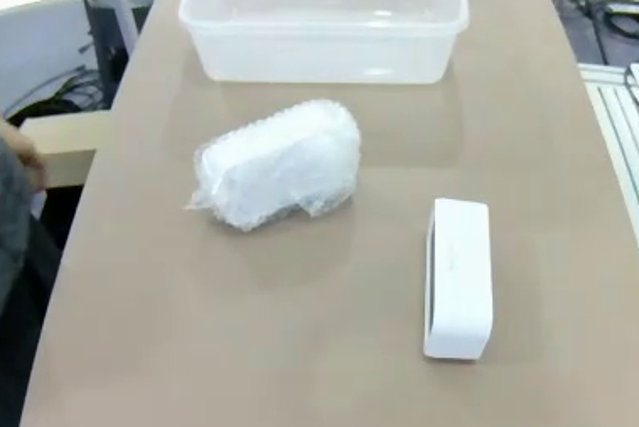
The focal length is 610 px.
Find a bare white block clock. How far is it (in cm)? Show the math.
Pixel: (457, 279)
Edges: (457, 199), (457, 360)
Apparent size = 360 - 199 = 161 px
True size: about 14.1 cm
Distance = focal length * true size / apparent size = 610 * 14.1 / 161 = 53.4 cm
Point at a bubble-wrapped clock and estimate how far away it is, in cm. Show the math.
Pixel: (277, 162)
Edges: (258, 120), (288, 210)
Apparent size = sqrt((288 - 258)^2 + (210 - 120)^2) = 95 px
True size: about 9.1 cm
Distance = focal length * true size / apparent size = 610 * 9.1 / 95 = 58.4 cm
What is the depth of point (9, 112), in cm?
203.1
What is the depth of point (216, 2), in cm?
72.3
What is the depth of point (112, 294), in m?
0.565
